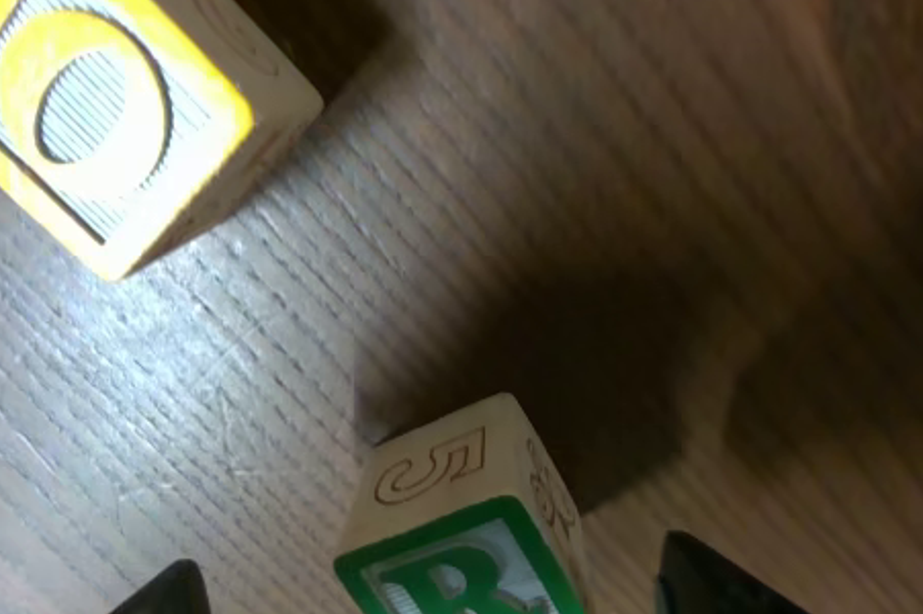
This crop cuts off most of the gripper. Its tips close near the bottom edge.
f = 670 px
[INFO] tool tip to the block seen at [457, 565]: 0.9 cm
